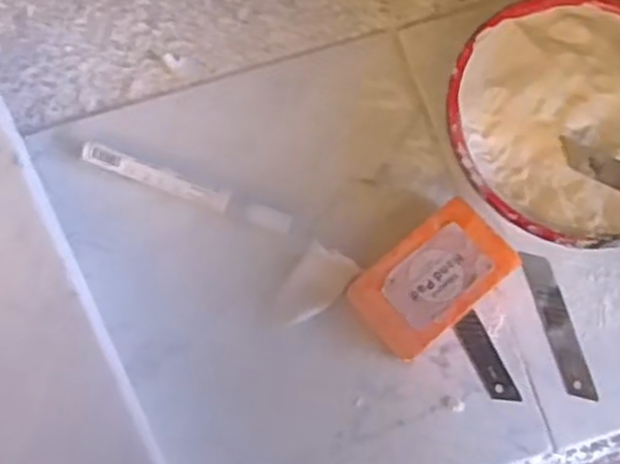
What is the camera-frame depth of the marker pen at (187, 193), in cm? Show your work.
Opposite edges: (80, 150), (295, 228)
Real size parallel to the image plane ≈ 14.7 cm
Size in pixels = √((295 − 80)² + (228 − 150)²) = 229 px
Focal length ≈ 770 px
Depth = focal length × real size / size in pixels = 770 × 14.7 / 229 = 49.4 cm
